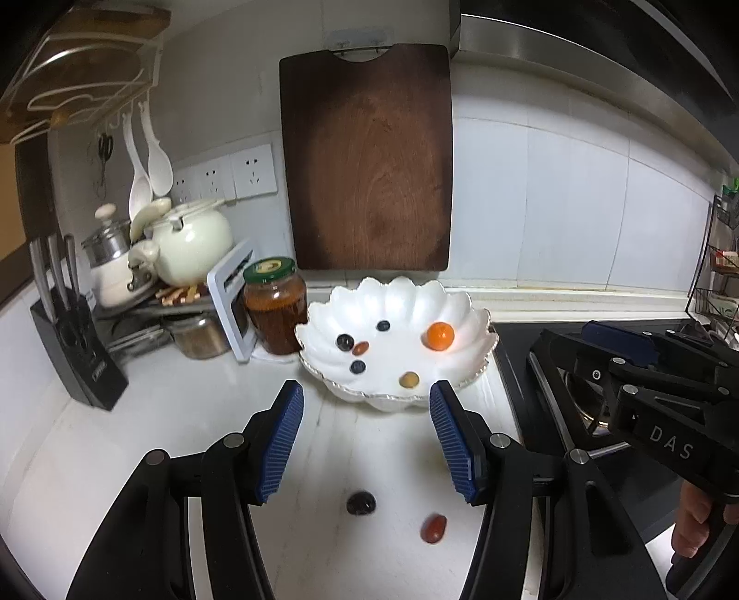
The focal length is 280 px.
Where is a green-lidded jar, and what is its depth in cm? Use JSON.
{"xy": [275, 303], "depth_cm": 40.1}
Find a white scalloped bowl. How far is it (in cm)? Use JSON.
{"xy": [411, 307], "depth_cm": 51.1}
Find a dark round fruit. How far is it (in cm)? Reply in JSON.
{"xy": [360, 503], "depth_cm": 23.1}
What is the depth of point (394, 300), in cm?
51.6
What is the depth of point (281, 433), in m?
0.086
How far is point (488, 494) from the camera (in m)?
0.062
